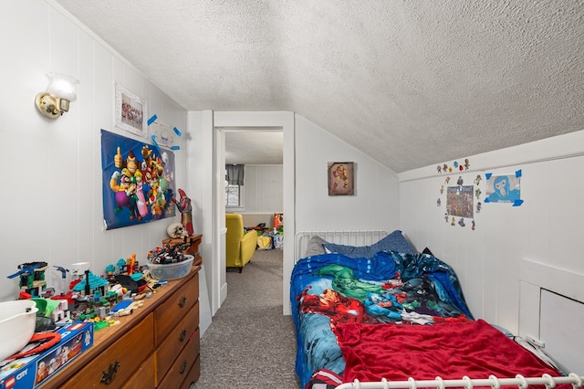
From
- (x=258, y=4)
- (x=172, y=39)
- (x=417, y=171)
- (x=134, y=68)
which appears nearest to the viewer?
(x=258, y=4)

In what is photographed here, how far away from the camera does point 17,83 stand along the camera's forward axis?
3.58ft

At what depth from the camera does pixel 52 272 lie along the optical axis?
126cm

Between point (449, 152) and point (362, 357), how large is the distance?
160cm

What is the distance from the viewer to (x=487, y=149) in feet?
5.51

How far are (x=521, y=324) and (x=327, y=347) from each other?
1.11 metres

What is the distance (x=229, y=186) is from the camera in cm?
736

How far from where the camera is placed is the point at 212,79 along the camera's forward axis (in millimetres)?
2119

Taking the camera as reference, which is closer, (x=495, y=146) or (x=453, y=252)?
(x=495, y=146)

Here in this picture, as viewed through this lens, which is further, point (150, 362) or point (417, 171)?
point (417, 171)

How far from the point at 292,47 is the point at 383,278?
203 centimetres

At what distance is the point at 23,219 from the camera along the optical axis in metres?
1.11

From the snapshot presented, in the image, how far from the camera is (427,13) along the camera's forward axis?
3.20ft

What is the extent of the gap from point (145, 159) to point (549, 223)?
2.51 meters

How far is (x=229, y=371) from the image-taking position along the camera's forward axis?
204 cm

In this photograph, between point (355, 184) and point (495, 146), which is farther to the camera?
point (355, 184)

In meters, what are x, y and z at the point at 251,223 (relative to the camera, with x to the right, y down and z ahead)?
(-1.11, 0.79, 7.17)

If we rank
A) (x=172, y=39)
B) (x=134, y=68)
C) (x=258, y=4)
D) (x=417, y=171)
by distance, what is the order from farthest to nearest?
(x=417, y=171)
(x=134, y=68)
(x=172, y=39)
(x=258, y=4)

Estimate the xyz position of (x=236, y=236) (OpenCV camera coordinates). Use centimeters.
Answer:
(-92, 70, 438)

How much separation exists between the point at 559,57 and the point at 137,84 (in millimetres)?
2351

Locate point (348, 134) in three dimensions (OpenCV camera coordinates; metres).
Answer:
(0.59, -0.63, 2.75)

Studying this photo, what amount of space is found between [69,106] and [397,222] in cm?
309

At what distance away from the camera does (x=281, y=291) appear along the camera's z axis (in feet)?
12.1
